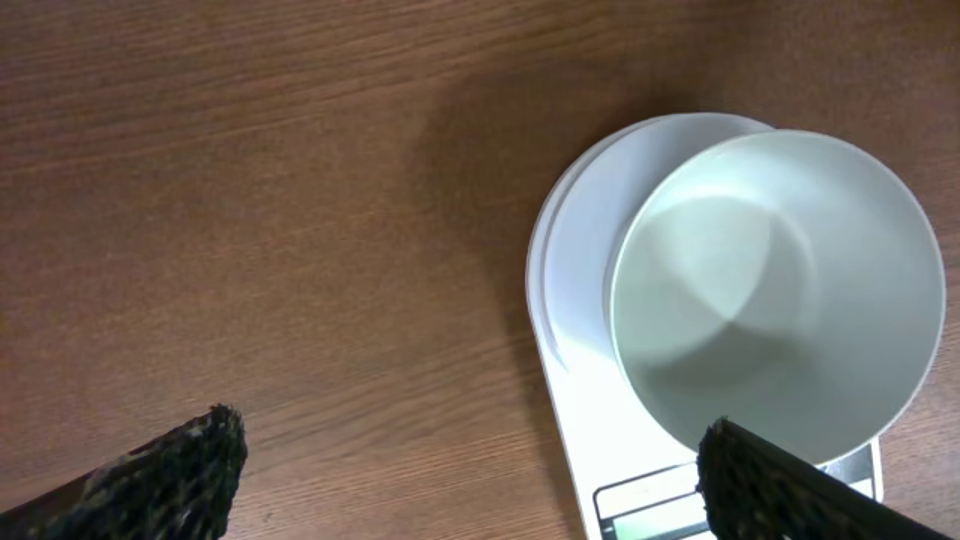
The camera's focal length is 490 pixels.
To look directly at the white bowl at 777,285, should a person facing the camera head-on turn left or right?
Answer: left
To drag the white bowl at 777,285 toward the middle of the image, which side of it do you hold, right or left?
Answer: left
